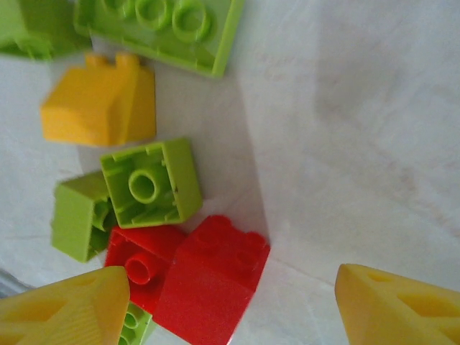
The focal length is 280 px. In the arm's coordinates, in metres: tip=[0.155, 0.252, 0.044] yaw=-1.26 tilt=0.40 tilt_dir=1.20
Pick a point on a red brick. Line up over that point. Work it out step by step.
Red brick: at (216, 273)
Spot straight below the gripper: (235, 271)
Offset right in the picture: about -0.006 m
Offset up in the picture: about 0.000 m
Picture right, in the arm's axes = (cos(yaw), sin(yaw)) = (cos(-1.26), sin(-1.26)) = (0.306, -0.952)
Picture up, in the arm's axes = (-sin(yaw), cos(yaw)) = (0.952, 0.306)
Move = offset right * picture right + offset up * picture up = -0.006 * (0.306, -0.952) + 0.000 * (0.952, 0.306) = (-0.002, 0.006) m
New position = tip + move = (0.155, 0.252) + (-0.002, 0.006) = (0.153, 0.258) m
Distance to move = sqrt((-0.002)^2 + 0.006^2) = 0.006 m
Already lined up (within 0.02 m)? 0.006 < 0.02, so yes
